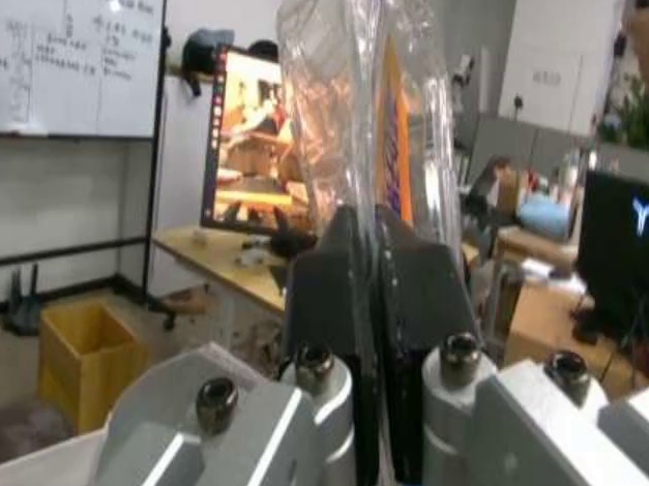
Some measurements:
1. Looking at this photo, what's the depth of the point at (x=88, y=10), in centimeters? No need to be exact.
244 cm
